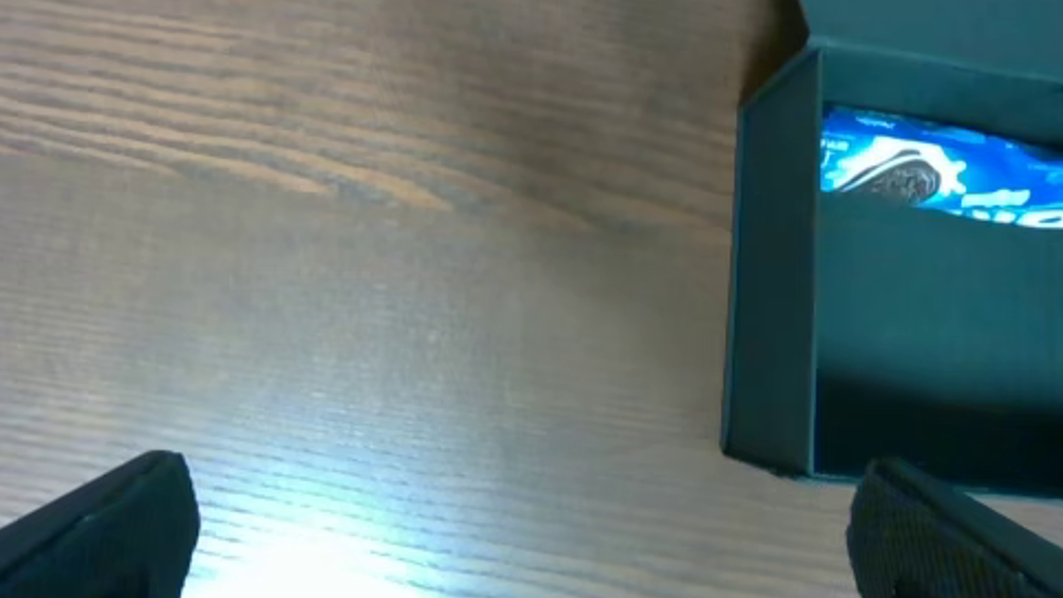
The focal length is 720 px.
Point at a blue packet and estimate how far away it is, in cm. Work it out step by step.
Position in the image: (931, 166)
Edges: (988, 219), (1003, 139)
Size in the image = sqrt((1003 - 988)^2 + (219 - 139)^2) = 81 px
Real size: about 3.9 cm
Distance = focal length * real size / size in the image = 720 * 3.9 / 81 = 34.7 cm
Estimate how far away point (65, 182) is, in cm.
34.5
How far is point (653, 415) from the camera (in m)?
0.353
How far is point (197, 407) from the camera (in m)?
0.333
